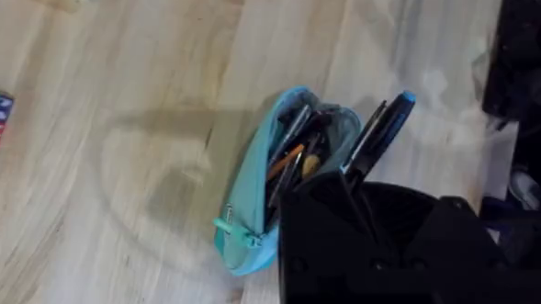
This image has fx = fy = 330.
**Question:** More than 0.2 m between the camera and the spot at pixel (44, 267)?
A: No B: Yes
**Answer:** B

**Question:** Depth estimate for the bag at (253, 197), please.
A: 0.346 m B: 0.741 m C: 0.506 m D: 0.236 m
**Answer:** A

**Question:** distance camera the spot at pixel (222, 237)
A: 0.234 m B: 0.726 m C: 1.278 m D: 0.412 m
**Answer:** D

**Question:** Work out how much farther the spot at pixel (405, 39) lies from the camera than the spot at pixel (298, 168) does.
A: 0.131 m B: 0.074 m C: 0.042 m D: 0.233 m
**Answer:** B

